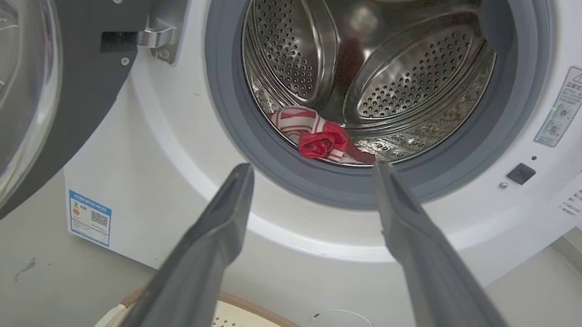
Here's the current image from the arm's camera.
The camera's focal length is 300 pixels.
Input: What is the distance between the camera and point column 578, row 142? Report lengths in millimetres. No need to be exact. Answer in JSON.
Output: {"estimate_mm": 281}
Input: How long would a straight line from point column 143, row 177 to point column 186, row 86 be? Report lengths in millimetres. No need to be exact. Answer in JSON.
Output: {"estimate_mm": 148}
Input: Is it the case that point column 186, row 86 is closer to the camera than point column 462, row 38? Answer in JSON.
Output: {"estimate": true}
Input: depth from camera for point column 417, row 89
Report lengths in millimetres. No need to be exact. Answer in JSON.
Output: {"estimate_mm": 684}
